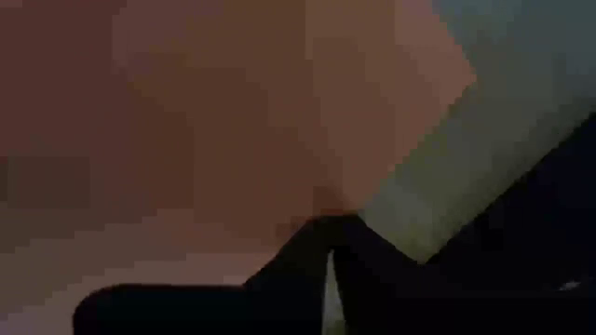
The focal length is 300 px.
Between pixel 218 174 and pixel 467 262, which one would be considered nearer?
pixel 218 174

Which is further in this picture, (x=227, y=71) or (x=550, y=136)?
(x=550, y=136)

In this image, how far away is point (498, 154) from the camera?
0.124m

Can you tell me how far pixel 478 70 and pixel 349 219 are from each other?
0.216 feet

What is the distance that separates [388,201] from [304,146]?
1.86 inches

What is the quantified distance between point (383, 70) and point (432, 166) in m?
0.048

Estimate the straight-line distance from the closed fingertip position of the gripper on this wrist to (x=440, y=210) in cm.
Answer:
5.6

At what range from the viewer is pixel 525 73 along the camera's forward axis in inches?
4.18

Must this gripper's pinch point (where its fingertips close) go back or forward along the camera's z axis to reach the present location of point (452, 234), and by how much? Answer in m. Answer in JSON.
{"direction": "forward", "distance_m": 0.033}

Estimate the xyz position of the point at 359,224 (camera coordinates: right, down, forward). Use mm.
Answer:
(18, 16, 88)

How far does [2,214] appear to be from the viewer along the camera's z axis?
0.077 metres

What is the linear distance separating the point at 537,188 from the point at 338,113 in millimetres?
104

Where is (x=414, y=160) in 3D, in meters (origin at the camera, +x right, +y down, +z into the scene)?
(0.043, -0.003, 0.113)

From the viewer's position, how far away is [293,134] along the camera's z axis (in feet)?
0.294

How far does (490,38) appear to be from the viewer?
0.311 feet

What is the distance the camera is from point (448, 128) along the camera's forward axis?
0.109 m

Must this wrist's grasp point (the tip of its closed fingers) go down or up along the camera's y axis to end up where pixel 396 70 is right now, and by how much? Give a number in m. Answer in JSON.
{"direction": "up", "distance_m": 0.048}

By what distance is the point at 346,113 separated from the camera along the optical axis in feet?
0.300

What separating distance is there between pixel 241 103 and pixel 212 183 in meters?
0.025

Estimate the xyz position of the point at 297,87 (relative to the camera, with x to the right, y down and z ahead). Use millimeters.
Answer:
(0, -23, 84)

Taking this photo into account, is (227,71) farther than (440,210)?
No

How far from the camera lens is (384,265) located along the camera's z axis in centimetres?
6.4

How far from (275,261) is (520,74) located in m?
0.107

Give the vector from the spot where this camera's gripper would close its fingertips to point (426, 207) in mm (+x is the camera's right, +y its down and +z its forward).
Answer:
(43, -2, 18)

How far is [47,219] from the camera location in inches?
3.18
